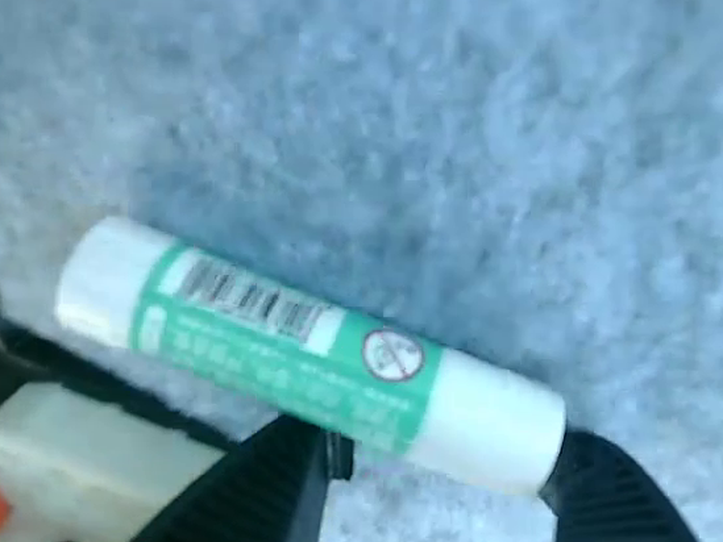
which is nearer, the point at [153, 495] or the point at [448, 462]
the point at [448, 462]
the camera and the point at [123, 271] less than 81 millimeters apart?
no
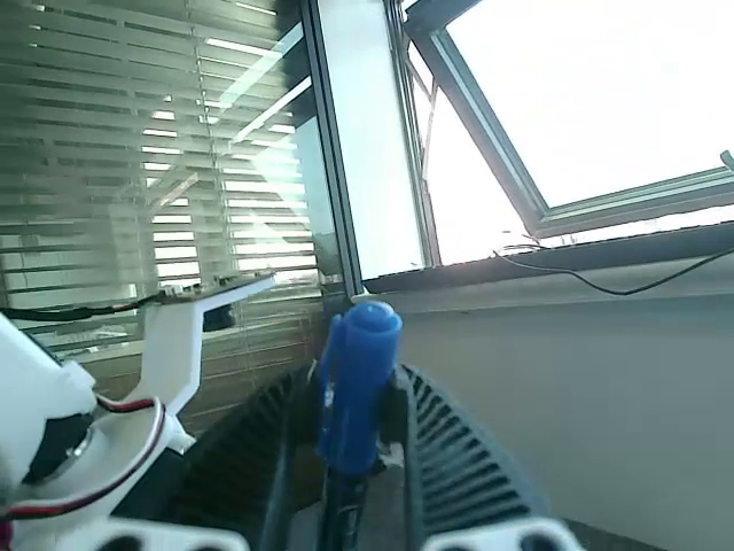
which is nearer, the point at [717, 56] or the point at [670, 333]
the point at [670, 333]
the camera and the point at [568, 319] less than 360 millimeters apart?
no
